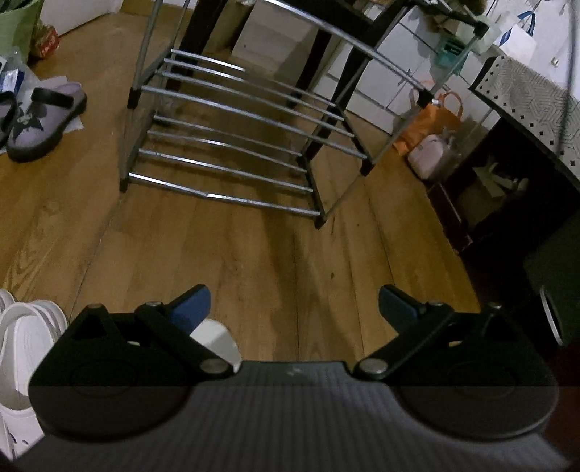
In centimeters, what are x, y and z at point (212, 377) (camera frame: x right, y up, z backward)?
(-2.0, -3.6, -5.8)

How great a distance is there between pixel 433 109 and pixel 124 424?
55.89 inches

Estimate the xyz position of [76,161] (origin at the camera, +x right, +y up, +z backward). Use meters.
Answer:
(-0.409, 0.126, -0.374)

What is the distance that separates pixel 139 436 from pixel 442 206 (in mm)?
1205

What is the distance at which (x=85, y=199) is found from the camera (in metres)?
0.35

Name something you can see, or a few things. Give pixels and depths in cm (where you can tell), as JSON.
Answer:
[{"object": "dark cabinet", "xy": [525, 203], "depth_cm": 75.8}, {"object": "metal shoe rack", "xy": [232, 145], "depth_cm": 60.3}, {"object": "purple-grey sandal", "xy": [39, 120]}]

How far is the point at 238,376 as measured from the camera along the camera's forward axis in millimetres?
58

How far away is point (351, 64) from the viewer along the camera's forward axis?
55.4 cm

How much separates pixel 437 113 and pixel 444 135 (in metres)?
0.12

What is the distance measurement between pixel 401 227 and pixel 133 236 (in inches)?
28.34

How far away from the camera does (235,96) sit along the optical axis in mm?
812

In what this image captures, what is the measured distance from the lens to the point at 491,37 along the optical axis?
76.5 cm

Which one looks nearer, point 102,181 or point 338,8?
point 102,181

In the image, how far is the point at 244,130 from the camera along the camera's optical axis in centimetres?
69.6

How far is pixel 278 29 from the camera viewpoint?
1.01 m

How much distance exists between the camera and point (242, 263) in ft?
1.44

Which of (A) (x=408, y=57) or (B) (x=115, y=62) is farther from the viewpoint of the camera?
(A) (x=408, y=57)

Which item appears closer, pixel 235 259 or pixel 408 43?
pixel 235 259
